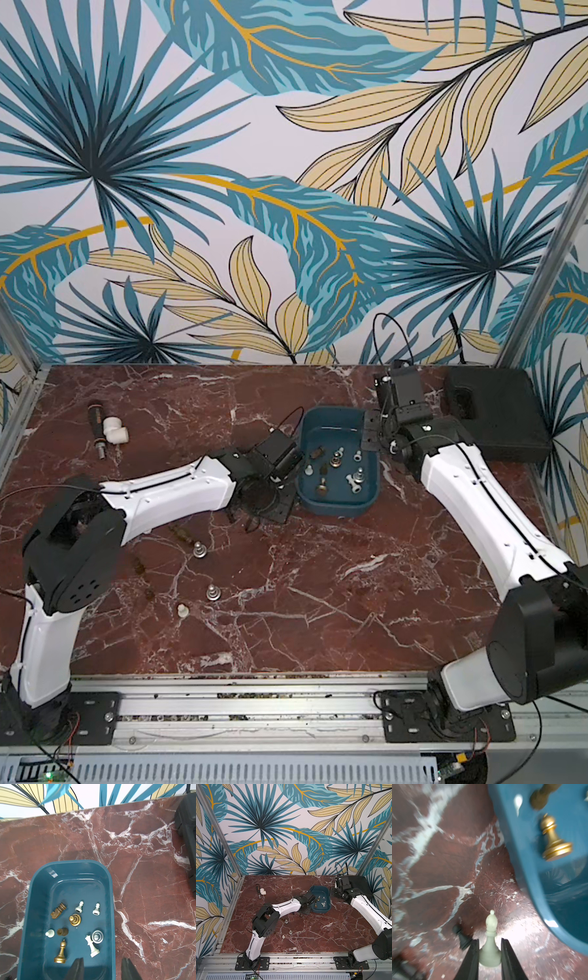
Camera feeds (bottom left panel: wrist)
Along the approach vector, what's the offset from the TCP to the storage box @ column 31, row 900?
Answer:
16.0 centimetres
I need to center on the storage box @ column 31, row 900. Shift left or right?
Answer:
left
